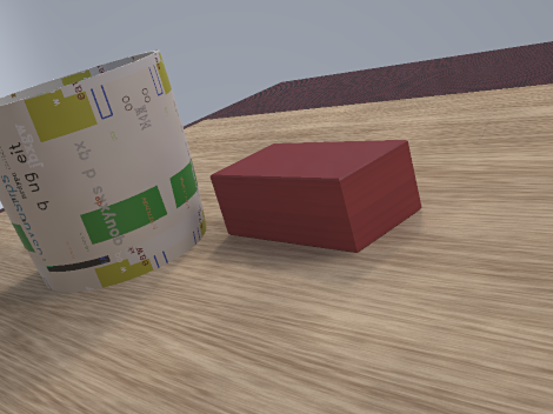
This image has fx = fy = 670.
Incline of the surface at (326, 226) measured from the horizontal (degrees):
90
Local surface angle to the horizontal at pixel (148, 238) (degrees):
84
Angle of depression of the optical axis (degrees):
18
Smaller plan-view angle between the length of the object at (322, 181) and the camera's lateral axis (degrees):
46
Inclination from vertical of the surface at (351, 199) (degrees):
1
